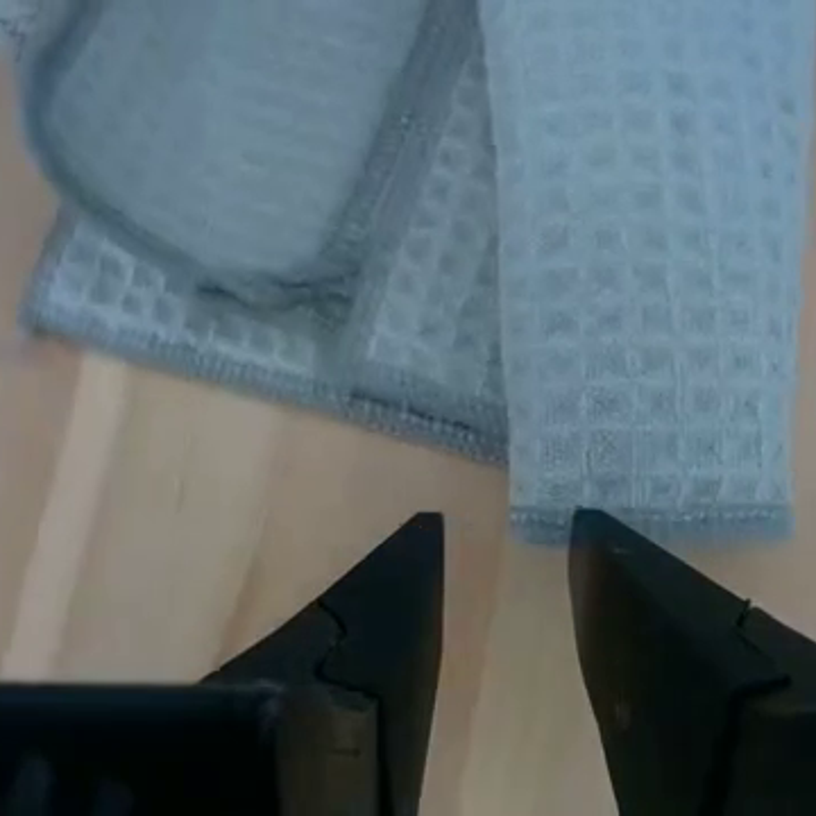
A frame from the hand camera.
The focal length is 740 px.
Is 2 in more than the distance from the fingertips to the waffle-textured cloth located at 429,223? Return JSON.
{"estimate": false}

